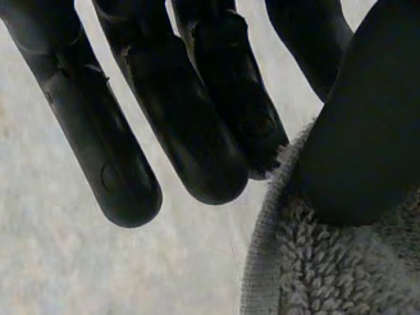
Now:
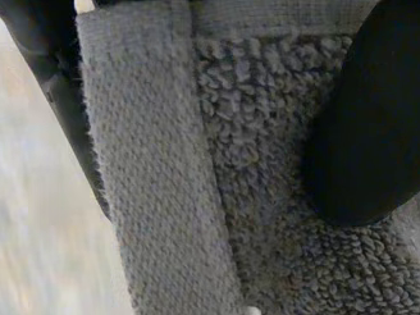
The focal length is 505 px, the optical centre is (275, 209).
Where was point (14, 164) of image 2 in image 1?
out of view
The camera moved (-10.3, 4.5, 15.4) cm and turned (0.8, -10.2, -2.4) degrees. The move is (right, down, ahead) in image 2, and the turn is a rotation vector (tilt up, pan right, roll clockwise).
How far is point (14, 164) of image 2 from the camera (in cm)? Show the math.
Match in image 1: out of view, so can't triangulate
Estimated depth ≈ 53.4 cm
